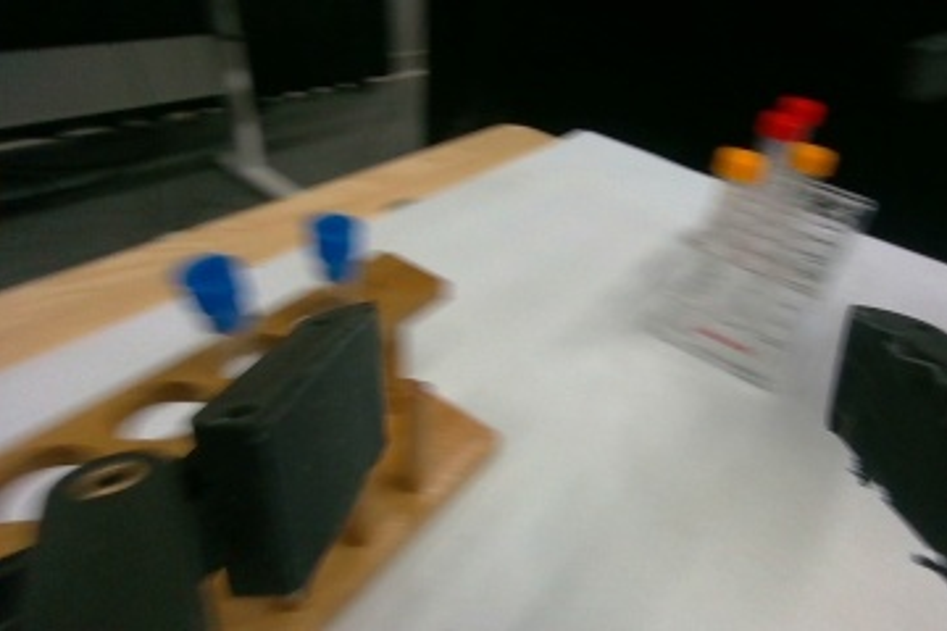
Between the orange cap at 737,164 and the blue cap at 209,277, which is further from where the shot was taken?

The orange cap.

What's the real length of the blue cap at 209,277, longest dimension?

2.0 cm.

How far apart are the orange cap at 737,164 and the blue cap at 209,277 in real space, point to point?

24.4 cm.

